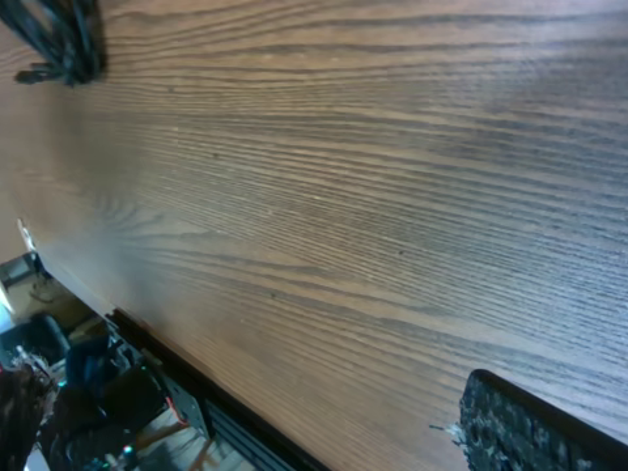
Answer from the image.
[request] how far forward along the approach axis is the black rail at (182, 380) relative to the finger tips
(in m)
[reply] 0.294m
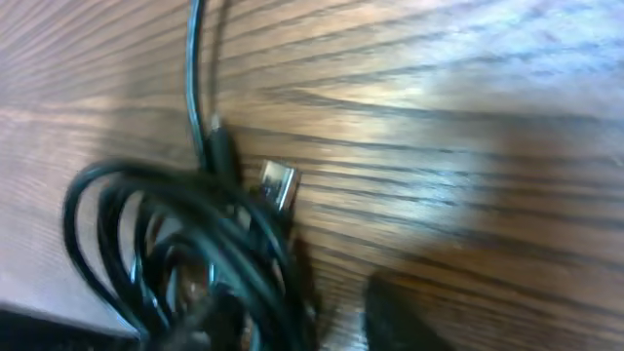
[request] how far forward along the approach axis is the coil at (167, 243) relative to the finger tips
(in m)
[reply] 0.038m
